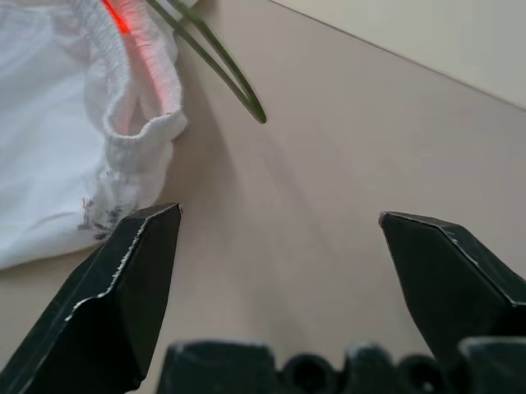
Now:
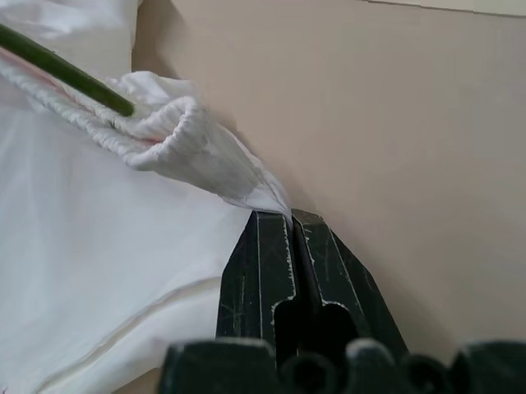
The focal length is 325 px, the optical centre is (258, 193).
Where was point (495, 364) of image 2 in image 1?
on the gripper
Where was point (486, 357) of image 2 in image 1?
on the gripper
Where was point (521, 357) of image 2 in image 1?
on the gripper
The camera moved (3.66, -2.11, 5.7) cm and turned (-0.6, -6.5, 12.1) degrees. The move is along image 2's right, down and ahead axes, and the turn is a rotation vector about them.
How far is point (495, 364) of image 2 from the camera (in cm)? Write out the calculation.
Same point in image 1: it moves with the camera, so can't triangulate
Depth ≈ 4.7 cm
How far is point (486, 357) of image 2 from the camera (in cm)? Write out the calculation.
Same point in image 1: it moves with the camera, so can't triangulate
Depth ≈ 4.8 cm
